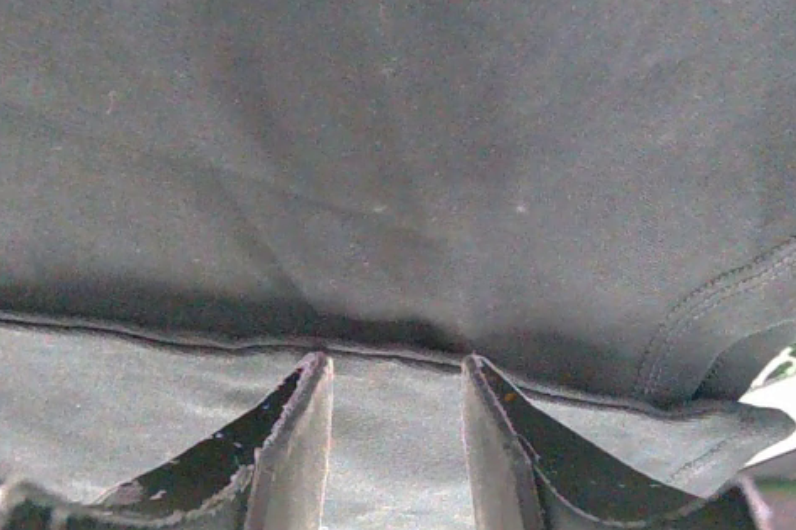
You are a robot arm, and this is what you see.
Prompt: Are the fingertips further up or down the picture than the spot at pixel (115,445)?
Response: up

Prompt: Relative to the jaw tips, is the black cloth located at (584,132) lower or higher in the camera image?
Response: higher

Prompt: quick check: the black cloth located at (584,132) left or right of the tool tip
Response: right

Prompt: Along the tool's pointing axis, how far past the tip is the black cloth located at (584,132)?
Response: 2.9 centimetres

